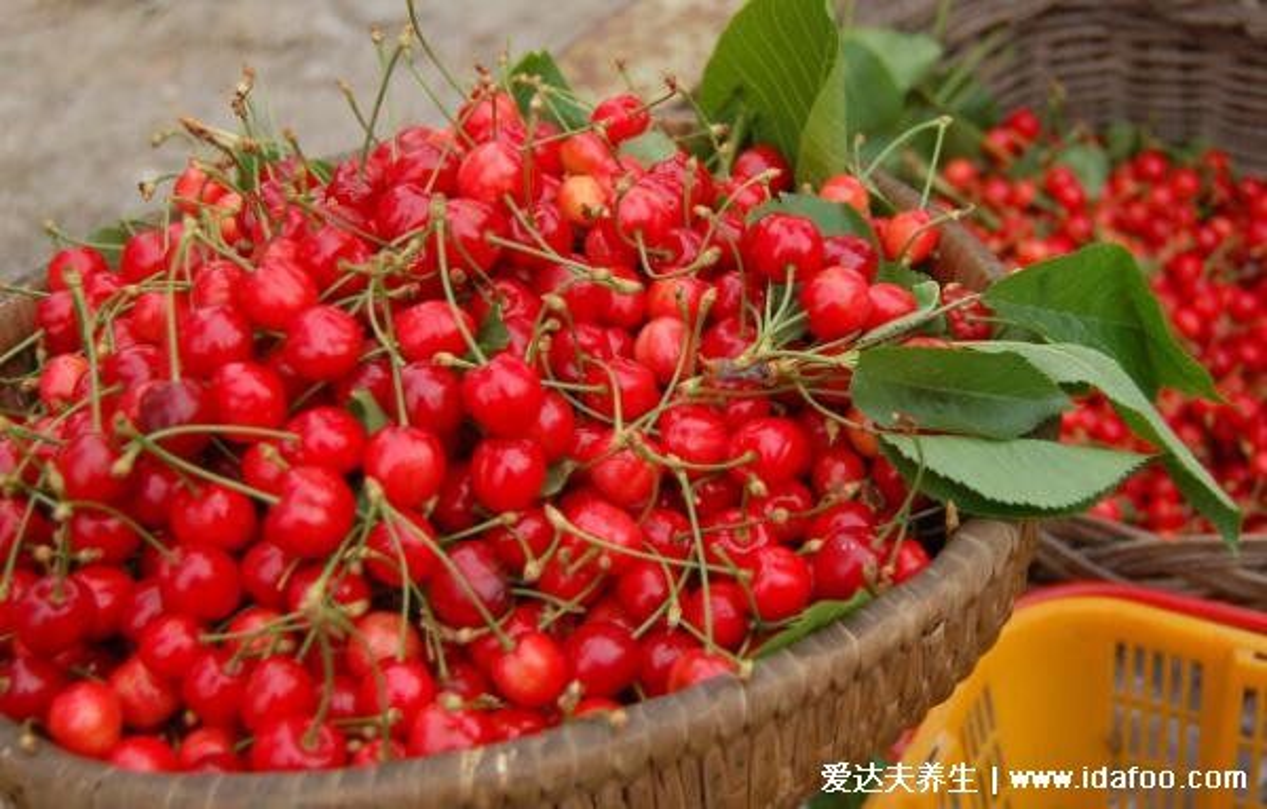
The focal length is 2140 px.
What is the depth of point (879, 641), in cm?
43.5
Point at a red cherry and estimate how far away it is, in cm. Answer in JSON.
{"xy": [311, 512], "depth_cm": 43.3}
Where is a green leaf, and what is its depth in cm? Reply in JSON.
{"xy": [1135, 419], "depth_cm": 49.0}
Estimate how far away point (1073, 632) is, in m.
0.618
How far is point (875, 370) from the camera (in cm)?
46.9
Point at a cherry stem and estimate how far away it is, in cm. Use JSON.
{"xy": [87, 341], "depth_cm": 45.3}
